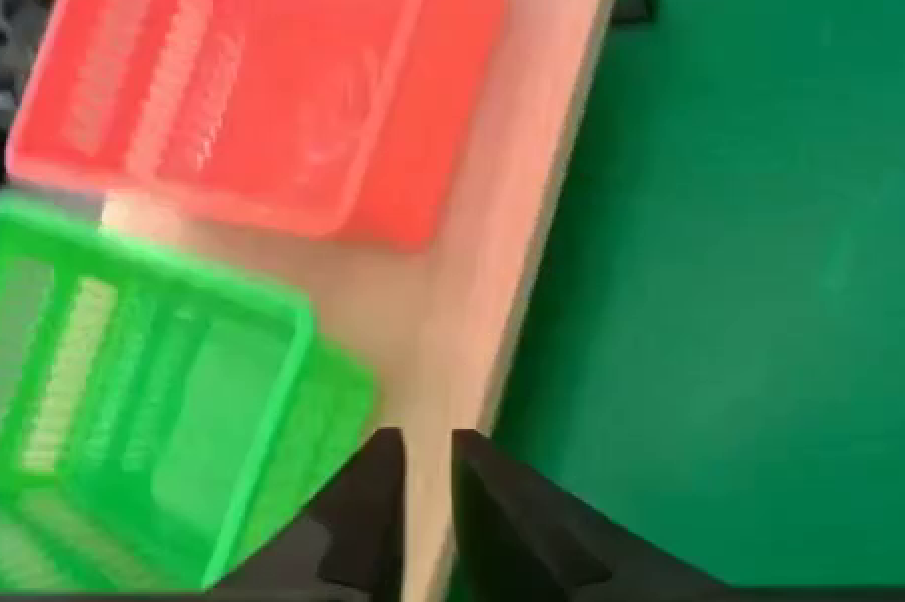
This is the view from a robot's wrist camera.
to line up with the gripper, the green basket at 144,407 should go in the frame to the right.
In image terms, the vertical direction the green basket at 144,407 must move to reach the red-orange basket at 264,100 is up.
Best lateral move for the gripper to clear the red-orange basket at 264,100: right.
